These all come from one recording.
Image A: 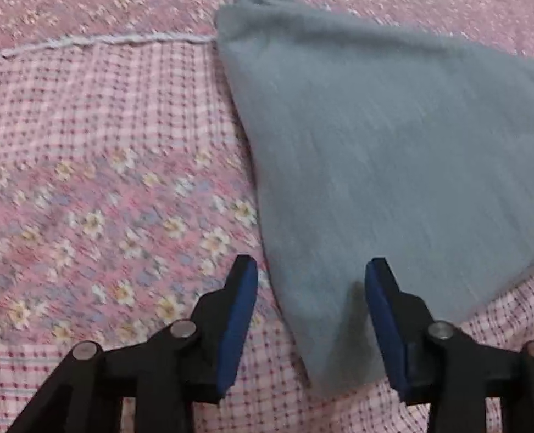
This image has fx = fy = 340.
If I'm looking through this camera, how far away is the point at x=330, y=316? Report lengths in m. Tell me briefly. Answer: Roughly 0.148 metres.
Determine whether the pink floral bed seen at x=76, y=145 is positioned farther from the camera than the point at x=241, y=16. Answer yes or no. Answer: No
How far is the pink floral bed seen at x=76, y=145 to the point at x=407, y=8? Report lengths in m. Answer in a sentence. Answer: I get 0.339 metres.
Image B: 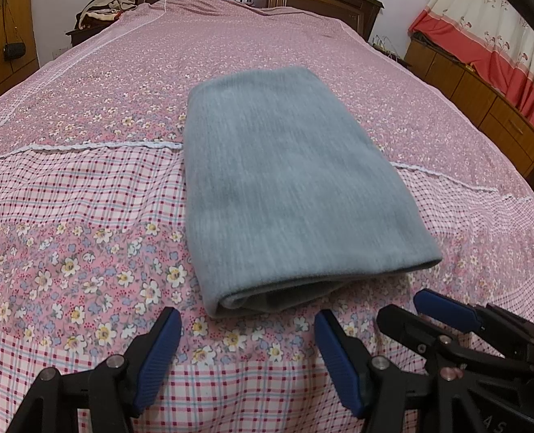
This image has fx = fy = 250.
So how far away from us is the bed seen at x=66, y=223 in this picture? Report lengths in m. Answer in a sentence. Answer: That's 0.131 metres.
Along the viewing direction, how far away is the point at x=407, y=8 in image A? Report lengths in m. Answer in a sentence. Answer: That's 0.287 metres.
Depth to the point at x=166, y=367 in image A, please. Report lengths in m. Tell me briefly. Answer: Depth: 0.076 metres.
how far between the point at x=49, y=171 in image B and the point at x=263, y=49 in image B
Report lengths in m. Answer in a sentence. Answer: I'd say 0.476 metres.
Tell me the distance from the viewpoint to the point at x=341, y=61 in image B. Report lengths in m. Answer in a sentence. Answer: The point at x=341, y=61 in image B sits about 0.539 metres away.
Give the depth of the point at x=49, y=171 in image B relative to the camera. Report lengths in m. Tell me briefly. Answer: 0.141 metres from the camera.
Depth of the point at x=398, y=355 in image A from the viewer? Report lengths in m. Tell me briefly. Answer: Around 0.082 metres.
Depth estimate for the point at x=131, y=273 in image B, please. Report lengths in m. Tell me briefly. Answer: 0.128 metres from the camera.
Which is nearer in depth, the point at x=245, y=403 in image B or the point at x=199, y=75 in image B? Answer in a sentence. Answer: The point at x=245, y=403 in image B is closer to the camera.
